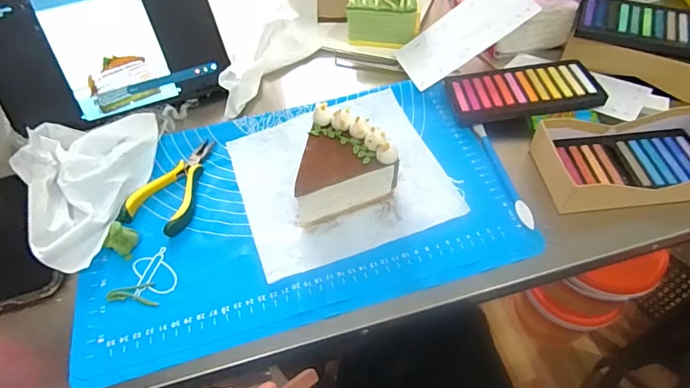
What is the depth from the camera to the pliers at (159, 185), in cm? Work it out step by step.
Edge pixels: (206, 140), (174, 235)
True size across the line of sight ≈ 10.0 cm
Size in pixels = √((206 - 174)² + (235 - 140)²) = 100 px
Focal length ≈ 430 px
Distance from the camera = focal length × true size / size in pixels = 430 × 10.0 / 100 = 43.0 cm
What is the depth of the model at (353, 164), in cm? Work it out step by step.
Edge pixels: (323, 102), (322, 223)
True size across the line of sight ≈ 11.3 cm
Size in pixels = √((323 - 322)² + (223 - 102)²) = 121 px
Distance from the camera = focal length × true size / size in pixels = 430 × 11.3 / 121 = 40.2 cm
